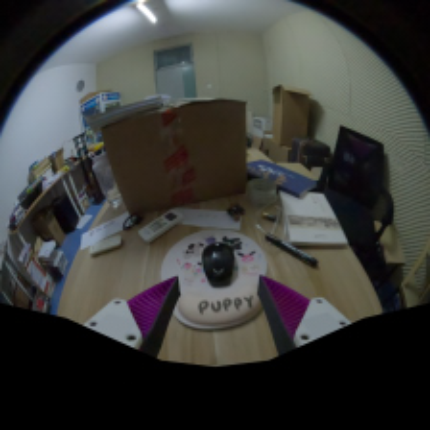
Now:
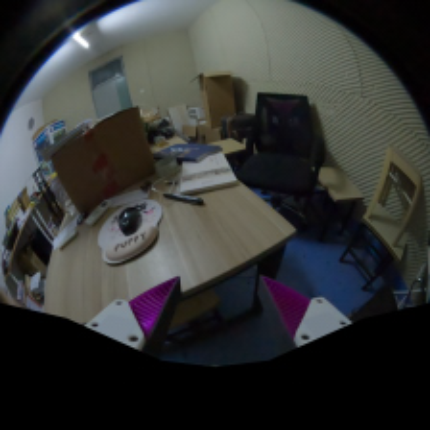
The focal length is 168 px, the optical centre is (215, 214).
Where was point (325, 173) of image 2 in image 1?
[383, 230]
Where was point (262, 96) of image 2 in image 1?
[344, 131]
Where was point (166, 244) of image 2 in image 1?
hidden
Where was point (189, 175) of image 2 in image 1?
[296, 218]
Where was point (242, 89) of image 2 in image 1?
[317, 114]
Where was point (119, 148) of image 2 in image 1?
[210, 149]
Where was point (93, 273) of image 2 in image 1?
hidden
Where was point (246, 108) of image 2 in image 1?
[317, 135]
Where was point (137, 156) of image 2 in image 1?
[229, 166]
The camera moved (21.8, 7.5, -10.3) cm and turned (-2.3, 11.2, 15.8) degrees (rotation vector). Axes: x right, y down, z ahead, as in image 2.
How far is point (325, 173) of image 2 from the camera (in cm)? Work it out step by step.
Match in image 1: (383, 230)
Lens distortion: too large to triangulate
Estimated depth ≈ 103.5 cm
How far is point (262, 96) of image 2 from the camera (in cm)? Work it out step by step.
Match in image 1: (344, 131)
Lens distortion: too large to triangulate
Estimated depth ≈ 115.4 cm
